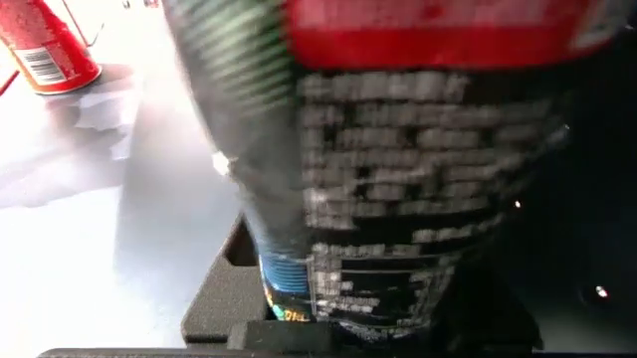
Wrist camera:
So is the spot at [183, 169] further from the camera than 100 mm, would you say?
Yes.
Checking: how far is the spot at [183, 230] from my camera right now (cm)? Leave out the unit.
20.7
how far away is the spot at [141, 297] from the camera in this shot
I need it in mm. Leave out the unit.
176
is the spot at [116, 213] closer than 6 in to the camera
No.
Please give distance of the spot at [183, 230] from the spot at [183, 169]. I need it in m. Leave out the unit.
0.058
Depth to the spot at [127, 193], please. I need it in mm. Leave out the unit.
230
